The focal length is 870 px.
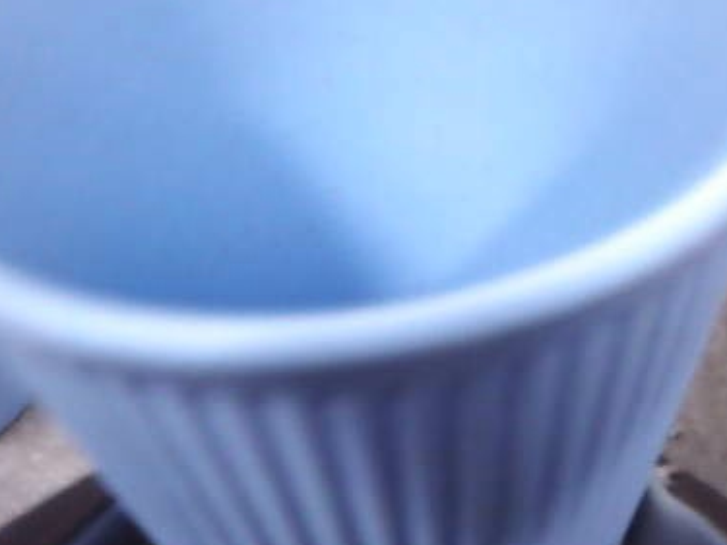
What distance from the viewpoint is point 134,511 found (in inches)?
3.31

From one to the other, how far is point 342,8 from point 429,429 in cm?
7.3

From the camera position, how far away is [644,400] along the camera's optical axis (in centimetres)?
7.0

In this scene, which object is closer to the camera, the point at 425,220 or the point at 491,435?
the point at 491,435

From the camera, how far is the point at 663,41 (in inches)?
3.43

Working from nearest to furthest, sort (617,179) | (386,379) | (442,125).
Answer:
(386,379) → (617,179) → (442,125)

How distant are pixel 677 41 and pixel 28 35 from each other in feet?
0.229

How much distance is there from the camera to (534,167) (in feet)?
0.373

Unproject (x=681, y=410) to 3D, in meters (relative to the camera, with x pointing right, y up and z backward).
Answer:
(0.062, -0.027, -0.169)

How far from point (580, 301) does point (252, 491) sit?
0.030 m

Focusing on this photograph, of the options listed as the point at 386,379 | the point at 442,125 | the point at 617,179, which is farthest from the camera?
the point at 442,125

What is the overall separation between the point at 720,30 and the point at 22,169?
0.074 meters

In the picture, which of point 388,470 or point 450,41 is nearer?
point 388,470

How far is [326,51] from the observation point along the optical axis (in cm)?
11.9

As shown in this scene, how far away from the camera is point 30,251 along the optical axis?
99 millimetres

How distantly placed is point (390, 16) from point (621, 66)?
3.4 cm

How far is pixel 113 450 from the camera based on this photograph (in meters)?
0.071

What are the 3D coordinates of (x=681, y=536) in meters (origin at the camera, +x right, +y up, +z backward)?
(0.042, -0.035, -0.114)

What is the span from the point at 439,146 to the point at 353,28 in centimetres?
2.0

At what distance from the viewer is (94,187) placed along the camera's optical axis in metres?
0.110

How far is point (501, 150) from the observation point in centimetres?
11.7

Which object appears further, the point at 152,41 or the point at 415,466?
the point at 152,41

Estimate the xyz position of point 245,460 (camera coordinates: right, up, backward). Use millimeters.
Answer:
(-8, -14, -63)
